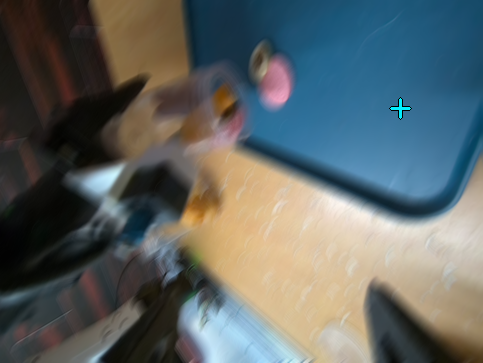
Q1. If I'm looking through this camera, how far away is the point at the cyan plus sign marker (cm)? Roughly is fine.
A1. 16 centimeters

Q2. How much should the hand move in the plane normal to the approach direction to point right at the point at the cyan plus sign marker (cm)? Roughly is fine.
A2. right: 9 centimeters / up: 5 centimeters

